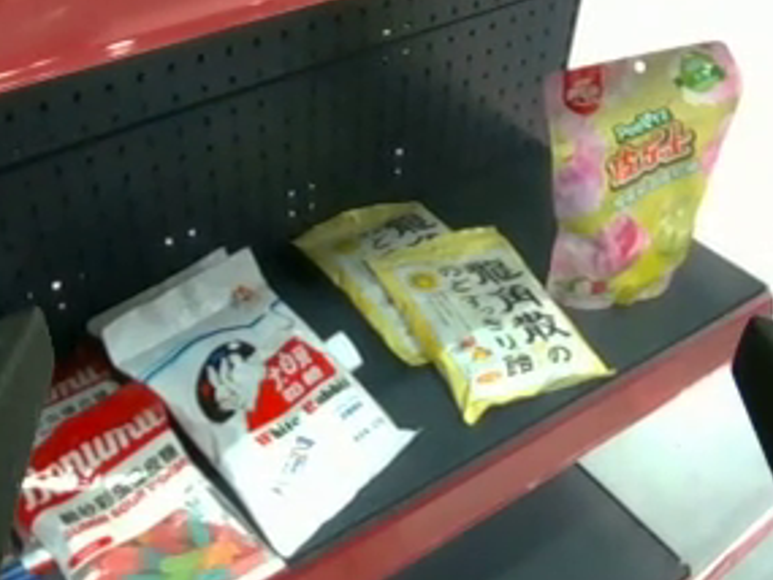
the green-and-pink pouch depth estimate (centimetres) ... 69
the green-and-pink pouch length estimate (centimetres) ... 20
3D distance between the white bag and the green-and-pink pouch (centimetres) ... 35
